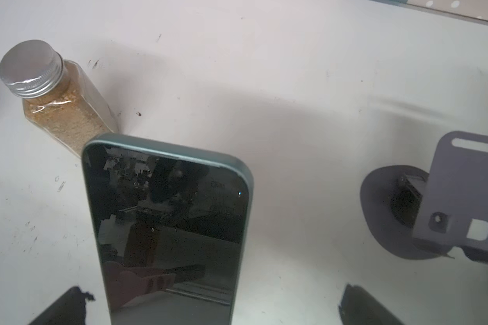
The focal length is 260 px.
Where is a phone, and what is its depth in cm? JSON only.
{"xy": [166, 242], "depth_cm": 11.7}
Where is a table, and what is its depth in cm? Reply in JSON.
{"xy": [248, 62], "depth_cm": 33.0}
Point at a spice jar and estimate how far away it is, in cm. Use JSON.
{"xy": [61, 102], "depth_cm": 21.4}
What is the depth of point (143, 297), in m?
0.139
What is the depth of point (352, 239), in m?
0.243
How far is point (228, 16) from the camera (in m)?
0.362
